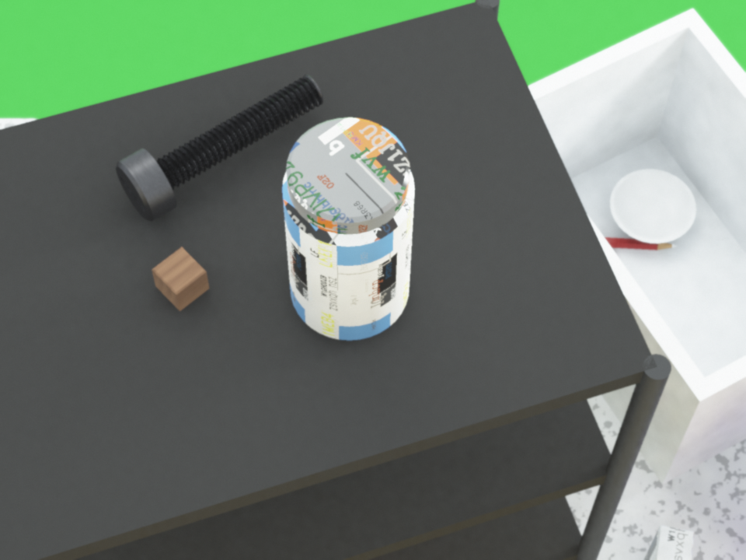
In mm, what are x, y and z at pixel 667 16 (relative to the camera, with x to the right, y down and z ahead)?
(468, -418, 2605)

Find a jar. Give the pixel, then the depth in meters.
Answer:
(348, 227), 0.784 meters

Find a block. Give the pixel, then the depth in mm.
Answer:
(180, 278), 886 mm

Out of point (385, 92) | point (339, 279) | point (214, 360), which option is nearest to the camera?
point (339, 279)

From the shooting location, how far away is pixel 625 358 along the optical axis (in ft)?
2.92

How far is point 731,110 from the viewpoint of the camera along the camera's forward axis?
4.482ft

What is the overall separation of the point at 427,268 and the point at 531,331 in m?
0.07

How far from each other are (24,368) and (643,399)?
33.9 cm

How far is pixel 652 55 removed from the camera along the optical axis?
137.8cm

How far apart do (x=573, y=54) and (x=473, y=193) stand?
5.510 feet

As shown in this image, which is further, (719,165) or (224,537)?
(719,165)

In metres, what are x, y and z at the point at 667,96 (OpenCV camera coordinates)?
(0.261, -0.163, 1.457)

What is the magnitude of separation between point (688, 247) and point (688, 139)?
96 mm

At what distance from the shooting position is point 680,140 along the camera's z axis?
147.7 cm

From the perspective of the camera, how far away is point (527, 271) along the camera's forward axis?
91.4cm

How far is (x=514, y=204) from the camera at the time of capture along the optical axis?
934mm

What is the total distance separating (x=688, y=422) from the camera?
1.25m

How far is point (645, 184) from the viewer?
147.5 cm

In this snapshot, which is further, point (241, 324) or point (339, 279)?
point (241, 324)
